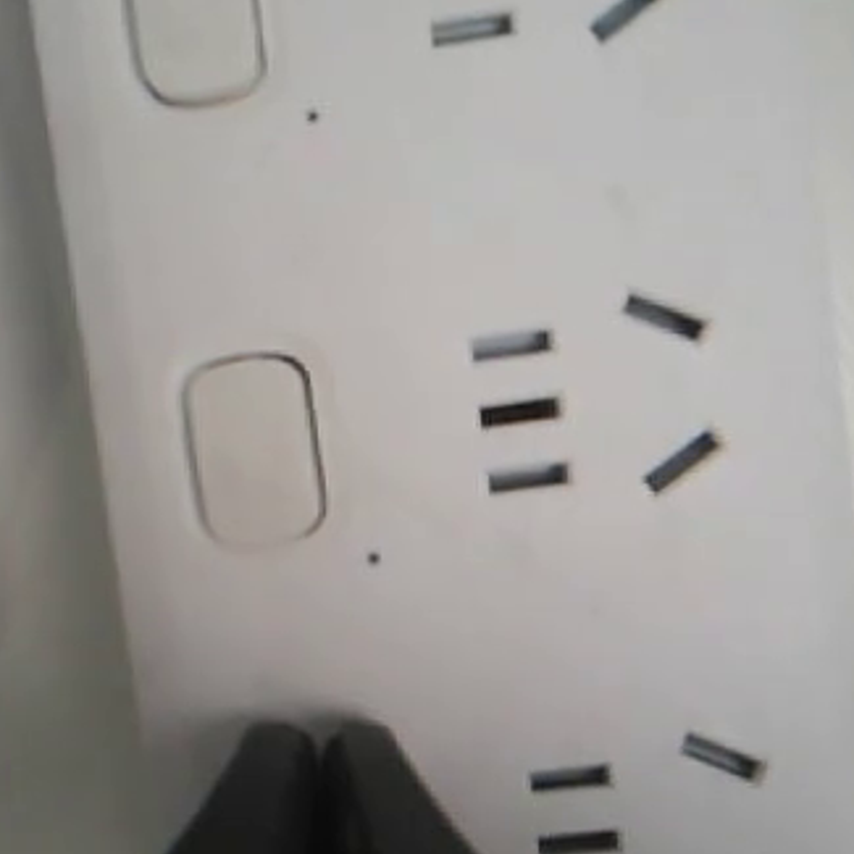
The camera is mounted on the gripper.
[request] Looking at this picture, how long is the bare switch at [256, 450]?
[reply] Maybe 0.018 metres.
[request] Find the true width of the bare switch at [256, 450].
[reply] My estimate is 0.012 metres.
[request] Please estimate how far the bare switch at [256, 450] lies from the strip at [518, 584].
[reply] I get 0.028 metres.
